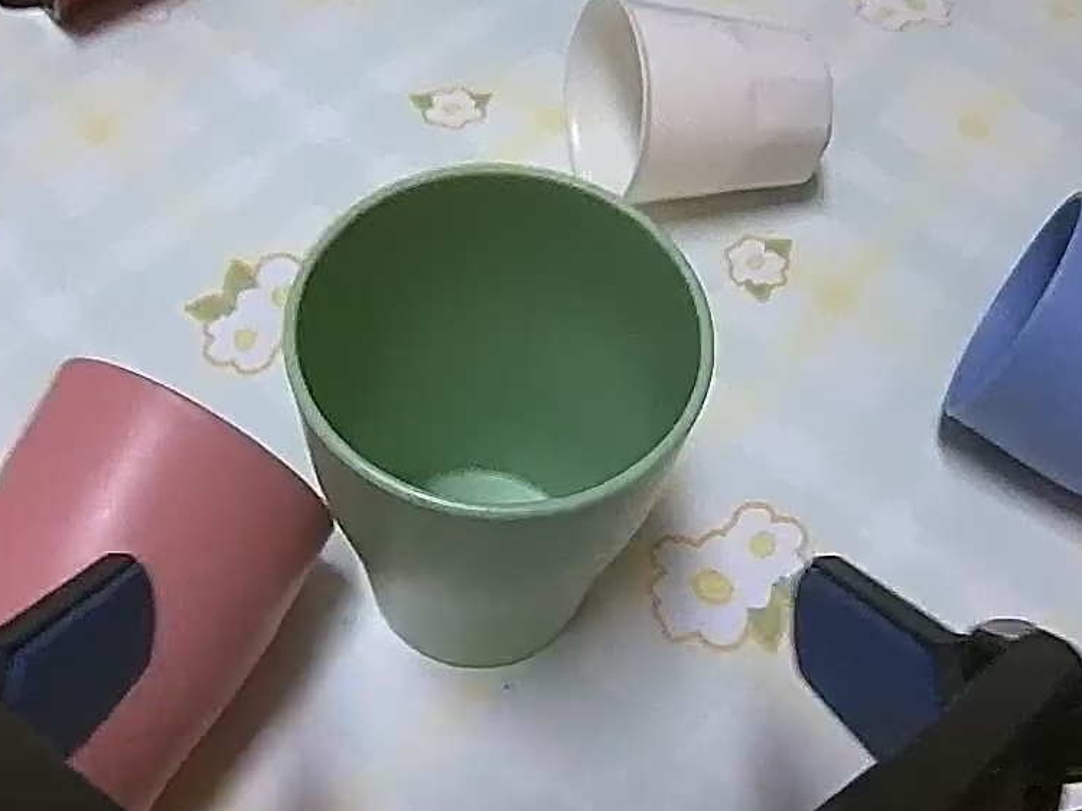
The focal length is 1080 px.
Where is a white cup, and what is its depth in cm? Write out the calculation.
Location: (685, 104)
Opposite edges: (679, 197), (715, 14)
Span in pixels = √((715 − 679)² + (197 − 14)²) = 187 px
Actual span ≈ 5.4 cm
Distance from the camera = focal length × actual span / span in pixels = 1080 × 5.4 / 187 = 31.2 cm
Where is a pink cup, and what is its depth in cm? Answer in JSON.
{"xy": [116, 462], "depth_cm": 19.7}
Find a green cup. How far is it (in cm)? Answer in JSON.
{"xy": [501, 345], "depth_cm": 22.1}
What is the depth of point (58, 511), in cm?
19.4
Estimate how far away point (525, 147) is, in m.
0.34
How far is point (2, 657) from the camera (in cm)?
10.0
